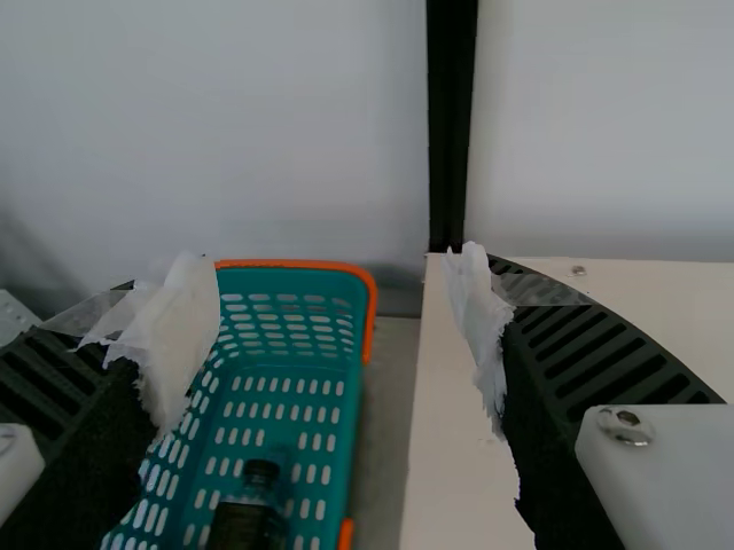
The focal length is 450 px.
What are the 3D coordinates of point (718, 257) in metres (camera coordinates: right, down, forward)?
(0.428, -0.013, 0.538)

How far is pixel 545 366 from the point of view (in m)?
0.083

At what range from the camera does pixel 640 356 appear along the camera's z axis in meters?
0.082

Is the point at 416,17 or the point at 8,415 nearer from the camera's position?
the point at 8,415

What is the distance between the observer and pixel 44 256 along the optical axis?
0.799 metres

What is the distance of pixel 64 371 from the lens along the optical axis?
8.5cm

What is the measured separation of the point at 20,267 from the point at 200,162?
1.808 feet

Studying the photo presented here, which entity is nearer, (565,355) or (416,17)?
(565,355)

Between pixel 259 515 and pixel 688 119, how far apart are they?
56.5cm

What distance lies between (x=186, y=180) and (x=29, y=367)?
0.550 m

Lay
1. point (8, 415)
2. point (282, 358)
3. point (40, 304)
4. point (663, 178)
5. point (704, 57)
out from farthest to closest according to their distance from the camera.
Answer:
point (40, 304) → point (282, 358) → point (663, 178) → point (704, 57) → point (8, 415)

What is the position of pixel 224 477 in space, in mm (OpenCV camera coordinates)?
(-171, 251, 532)

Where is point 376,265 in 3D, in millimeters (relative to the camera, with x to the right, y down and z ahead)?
(14, -4, 671)

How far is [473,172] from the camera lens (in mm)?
509

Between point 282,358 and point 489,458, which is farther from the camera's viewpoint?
point 282,358

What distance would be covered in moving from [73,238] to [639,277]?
829 millimetres

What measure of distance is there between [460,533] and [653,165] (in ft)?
1.332

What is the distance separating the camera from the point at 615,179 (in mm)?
485

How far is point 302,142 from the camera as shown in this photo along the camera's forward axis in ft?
1.679

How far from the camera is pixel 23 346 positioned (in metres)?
0.088

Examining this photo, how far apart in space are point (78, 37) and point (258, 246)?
32.7cm

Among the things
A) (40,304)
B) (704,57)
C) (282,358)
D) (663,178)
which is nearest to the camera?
(704,57)

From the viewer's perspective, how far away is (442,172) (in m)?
0.452
